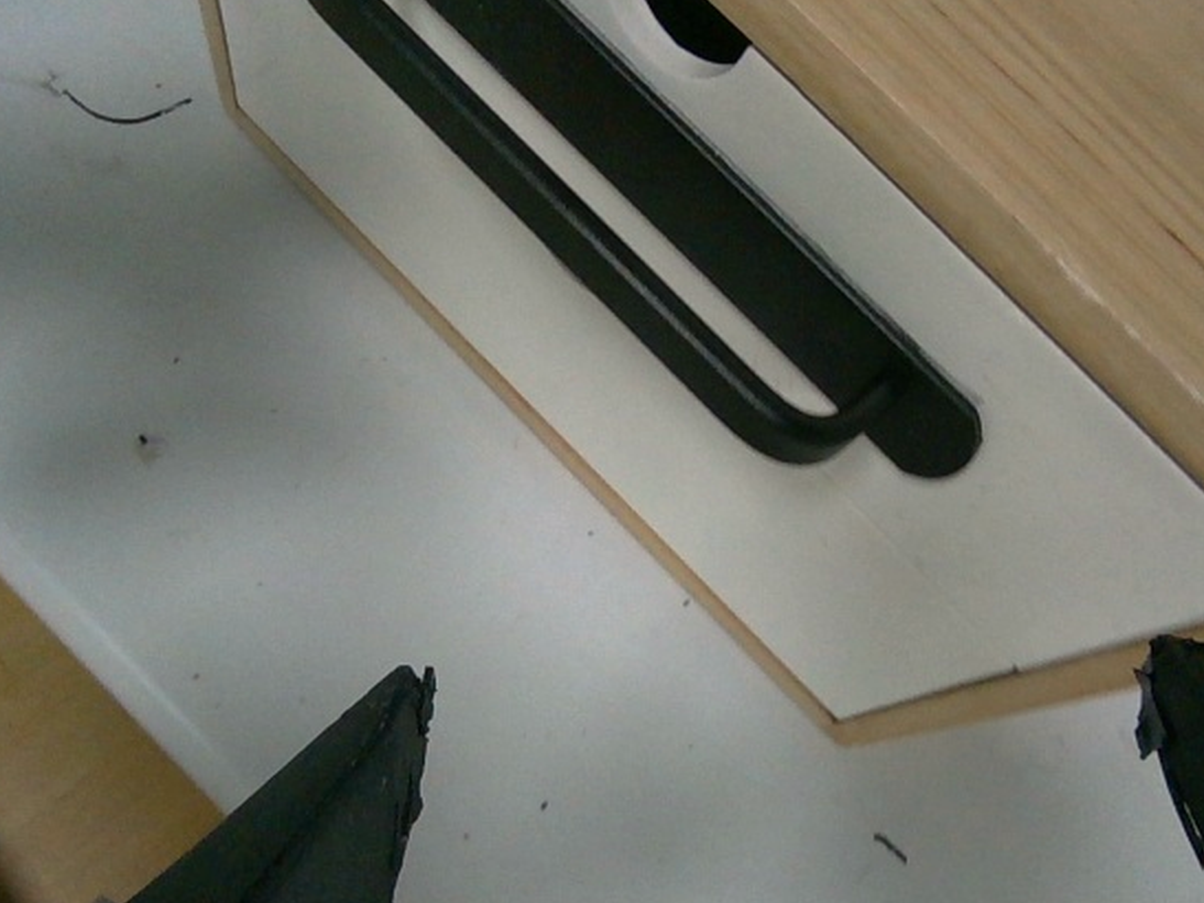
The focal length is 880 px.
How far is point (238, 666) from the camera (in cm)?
27.9
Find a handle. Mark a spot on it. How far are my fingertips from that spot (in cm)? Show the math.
Where the fingertips would meet: pixel (745, 669), depth ≈ 10.0 cm
Handle: pixel (855, 353), depth ≈ 18.9 cm
Forward = object depth − fingertip depth = 18.9 − 10.0 = 8.9 cm
Right of the fingertips ≈ 3.1 cm
Down from the fingertips ≈ -4.8 cm
Straight-line distance = √(forward² + right² + down²) = √(8.9² + 3.1² + (-4.8)²) = 10.6 cm
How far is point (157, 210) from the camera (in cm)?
33.1
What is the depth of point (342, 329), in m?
0.336
